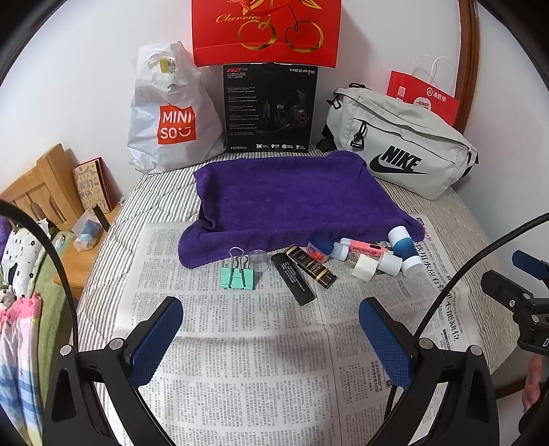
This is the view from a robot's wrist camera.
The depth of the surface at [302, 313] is 0.237 m.
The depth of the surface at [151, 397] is 0.155 m.
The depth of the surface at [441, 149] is 0.331 m.
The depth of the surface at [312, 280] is 0.270 m.
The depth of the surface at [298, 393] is 0.171 m.
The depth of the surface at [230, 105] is 0.406 m.
